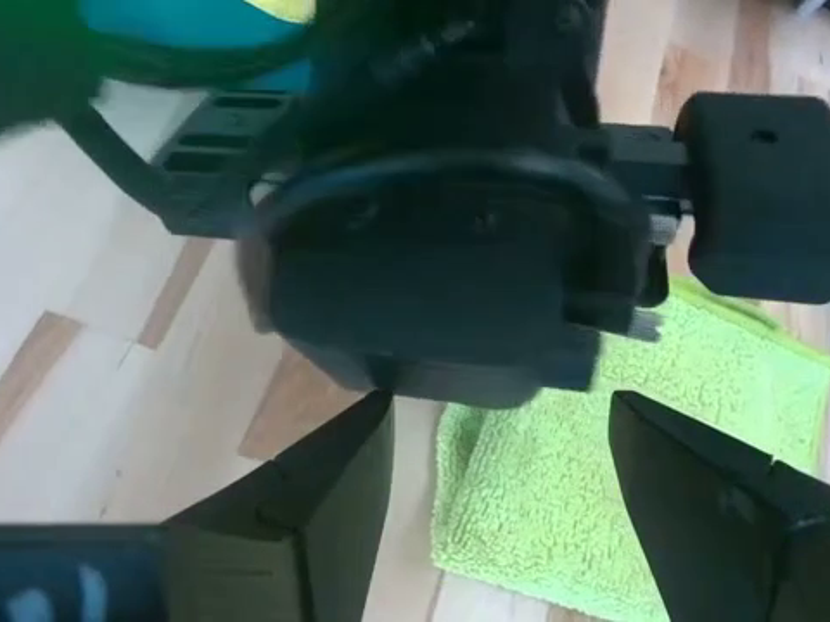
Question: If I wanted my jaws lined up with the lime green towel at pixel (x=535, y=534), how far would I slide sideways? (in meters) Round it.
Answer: Maybe 0.02 meters right.

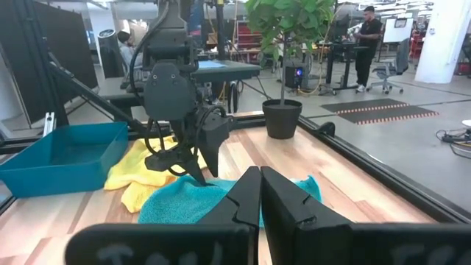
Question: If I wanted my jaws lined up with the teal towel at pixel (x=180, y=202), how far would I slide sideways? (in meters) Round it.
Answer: Maybe 0.11 meters left.

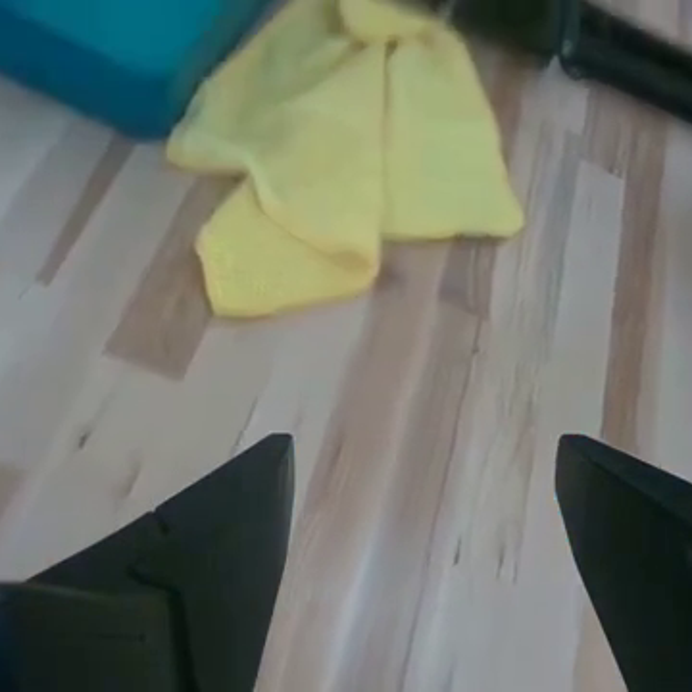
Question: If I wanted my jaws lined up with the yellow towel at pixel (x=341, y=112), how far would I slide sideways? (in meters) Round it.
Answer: Maybe 0.03 meters left.

